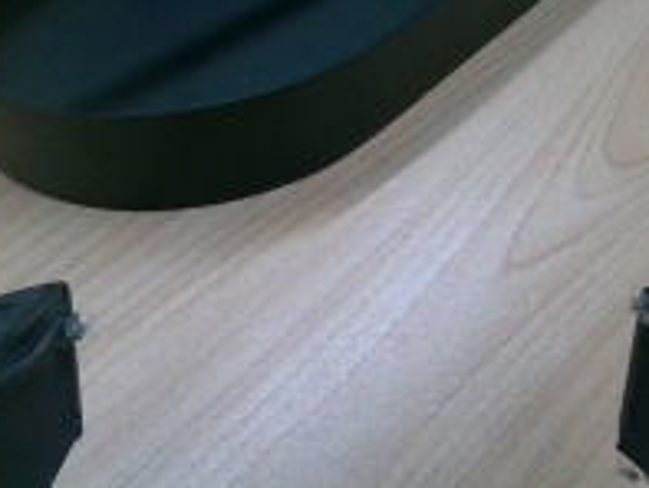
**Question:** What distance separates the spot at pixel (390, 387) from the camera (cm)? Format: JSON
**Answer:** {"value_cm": 15.0}

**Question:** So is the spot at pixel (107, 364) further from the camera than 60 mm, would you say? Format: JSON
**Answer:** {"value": true}

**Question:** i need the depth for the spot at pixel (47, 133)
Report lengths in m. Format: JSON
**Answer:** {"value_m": 0.173}

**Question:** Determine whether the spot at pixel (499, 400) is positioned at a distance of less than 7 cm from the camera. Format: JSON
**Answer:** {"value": false}

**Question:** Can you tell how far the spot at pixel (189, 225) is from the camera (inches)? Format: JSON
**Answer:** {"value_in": 7.2}

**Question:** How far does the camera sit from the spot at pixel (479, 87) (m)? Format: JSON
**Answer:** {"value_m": 0.215}

